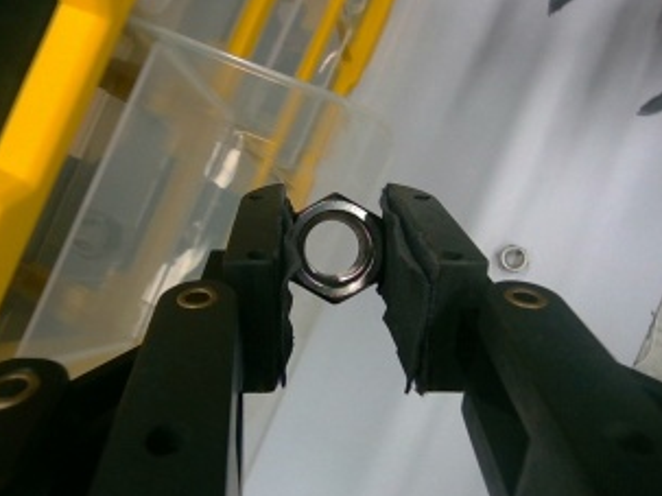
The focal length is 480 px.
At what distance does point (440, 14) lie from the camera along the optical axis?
428 mm

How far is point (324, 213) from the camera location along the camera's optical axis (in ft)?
0.34

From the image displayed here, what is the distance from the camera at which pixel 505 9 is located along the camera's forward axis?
0.42 meters

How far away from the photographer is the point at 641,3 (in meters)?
0.41

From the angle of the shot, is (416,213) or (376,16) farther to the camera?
(376,16)

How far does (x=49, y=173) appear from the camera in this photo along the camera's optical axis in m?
0.13

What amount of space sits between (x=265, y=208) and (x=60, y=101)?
76 millimetres

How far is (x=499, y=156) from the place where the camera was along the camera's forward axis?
0.41 meters

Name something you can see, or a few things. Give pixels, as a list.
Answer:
- open drawer (199, 199)
- steel hex nut (335, 248)

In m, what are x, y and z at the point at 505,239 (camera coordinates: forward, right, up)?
(0.408, 0.146, 0.007)

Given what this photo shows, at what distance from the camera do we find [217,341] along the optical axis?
0.07 meters

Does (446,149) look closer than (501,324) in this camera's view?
No

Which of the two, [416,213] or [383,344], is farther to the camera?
[383,344]

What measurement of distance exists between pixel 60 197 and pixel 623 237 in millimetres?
407

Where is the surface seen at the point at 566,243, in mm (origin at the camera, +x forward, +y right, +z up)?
(401, 194, 4)

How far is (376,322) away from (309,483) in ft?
0.50

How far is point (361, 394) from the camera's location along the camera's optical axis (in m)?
0.41

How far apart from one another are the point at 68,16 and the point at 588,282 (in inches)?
15.77
